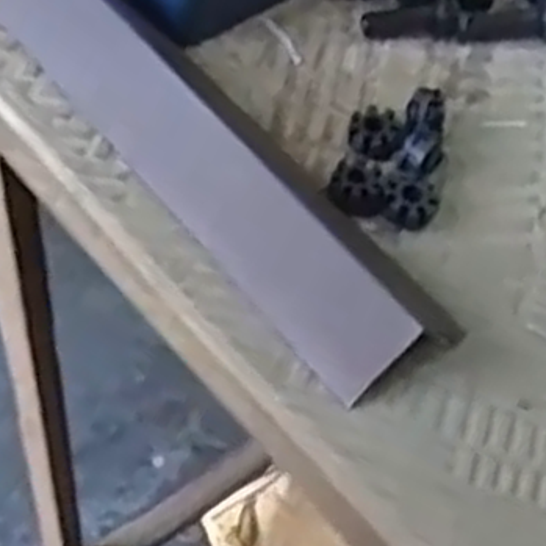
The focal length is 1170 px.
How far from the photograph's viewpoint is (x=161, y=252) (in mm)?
399

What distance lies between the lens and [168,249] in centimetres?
40.1

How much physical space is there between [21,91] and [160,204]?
0.246ft

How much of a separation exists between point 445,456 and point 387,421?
21mm

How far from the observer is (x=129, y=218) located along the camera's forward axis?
0.408m

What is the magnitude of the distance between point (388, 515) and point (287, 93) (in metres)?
0.175

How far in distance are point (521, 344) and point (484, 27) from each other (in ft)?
0.508

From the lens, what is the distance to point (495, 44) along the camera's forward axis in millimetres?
480

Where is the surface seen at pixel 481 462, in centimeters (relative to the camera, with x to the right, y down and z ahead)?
(6.4, 5.8, 36.3)

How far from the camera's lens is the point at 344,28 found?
474 millimetres

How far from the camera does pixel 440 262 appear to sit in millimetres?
409

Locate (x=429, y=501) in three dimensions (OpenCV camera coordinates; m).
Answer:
(0.047, 0.069, 0.353)

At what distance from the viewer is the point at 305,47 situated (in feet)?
1.525

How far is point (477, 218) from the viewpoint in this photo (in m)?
0.422

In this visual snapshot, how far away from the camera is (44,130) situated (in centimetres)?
42.6

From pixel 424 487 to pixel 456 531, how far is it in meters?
0.016

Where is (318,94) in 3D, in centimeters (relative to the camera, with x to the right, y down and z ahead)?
(1.7, -6.9, 45.1)
